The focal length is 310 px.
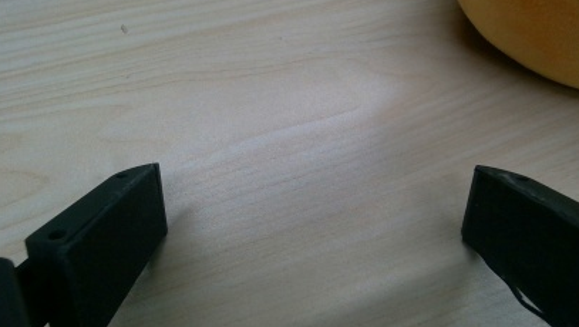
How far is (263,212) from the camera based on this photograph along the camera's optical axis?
0.10 m

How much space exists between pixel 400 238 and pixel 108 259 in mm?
82

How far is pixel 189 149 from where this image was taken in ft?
0.37

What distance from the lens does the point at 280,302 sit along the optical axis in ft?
0.30

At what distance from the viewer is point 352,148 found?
0.367 ft

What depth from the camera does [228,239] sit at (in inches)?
3.86

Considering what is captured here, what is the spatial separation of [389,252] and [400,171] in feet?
0.09

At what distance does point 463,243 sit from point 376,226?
29 mm

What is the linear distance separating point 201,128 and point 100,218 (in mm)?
60

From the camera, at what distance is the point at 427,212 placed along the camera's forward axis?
0.338ft

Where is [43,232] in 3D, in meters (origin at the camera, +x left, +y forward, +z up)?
(0.046, 0.056, -0.013)

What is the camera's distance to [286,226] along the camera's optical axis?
100mm

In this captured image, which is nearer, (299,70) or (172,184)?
(172,184)

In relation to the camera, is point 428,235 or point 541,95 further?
point 541,95

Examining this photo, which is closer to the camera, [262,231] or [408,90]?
[262,231]

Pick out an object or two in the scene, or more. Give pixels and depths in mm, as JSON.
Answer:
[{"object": "plush", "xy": [532, 26], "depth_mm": 103}]

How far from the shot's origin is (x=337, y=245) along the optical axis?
0.10 m

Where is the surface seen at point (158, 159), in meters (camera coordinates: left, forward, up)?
(0.048, 0.112, 0.001)
